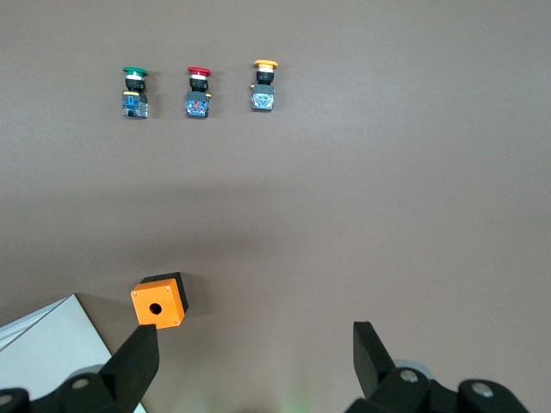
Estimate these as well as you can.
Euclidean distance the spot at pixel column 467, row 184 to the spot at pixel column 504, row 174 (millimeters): 69
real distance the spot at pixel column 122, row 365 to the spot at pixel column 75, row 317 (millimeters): 606
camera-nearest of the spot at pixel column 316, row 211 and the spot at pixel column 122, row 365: spot at pixel column 122, row 365
